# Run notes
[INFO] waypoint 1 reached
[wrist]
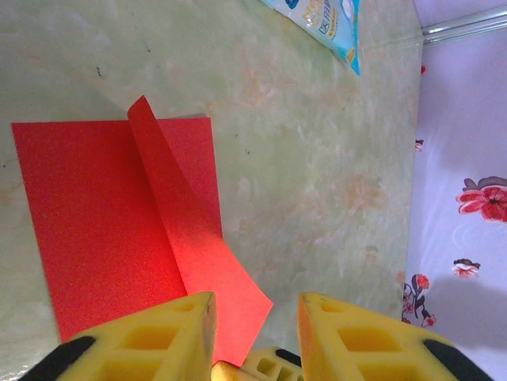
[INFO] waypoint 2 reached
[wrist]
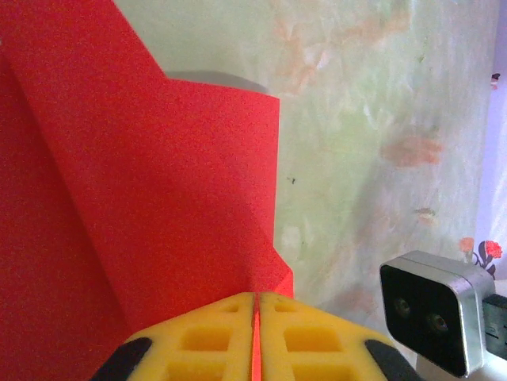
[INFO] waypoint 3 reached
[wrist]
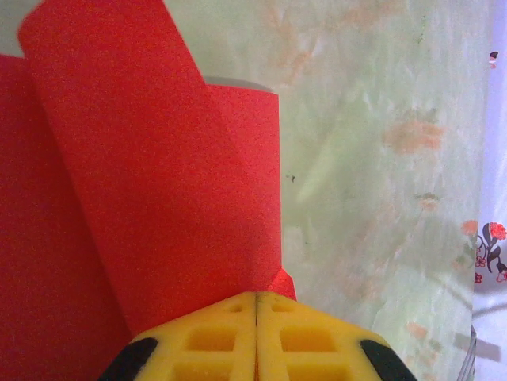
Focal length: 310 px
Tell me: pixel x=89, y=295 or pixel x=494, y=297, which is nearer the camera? pixel x=89, y=295
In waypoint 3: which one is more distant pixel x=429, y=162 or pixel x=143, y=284 pixel x=429, y=162
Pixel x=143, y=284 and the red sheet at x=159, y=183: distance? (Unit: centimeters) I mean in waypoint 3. 2.3
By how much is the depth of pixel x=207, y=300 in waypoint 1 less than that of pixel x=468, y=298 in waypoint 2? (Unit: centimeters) 3.8
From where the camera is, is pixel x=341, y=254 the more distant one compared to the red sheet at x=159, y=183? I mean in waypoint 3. yes
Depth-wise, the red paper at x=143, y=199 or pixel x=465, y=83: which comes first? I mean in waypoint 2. red paper at x=143, y=199
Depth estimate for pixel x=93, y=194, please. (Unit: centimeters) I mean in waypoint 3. 6.1
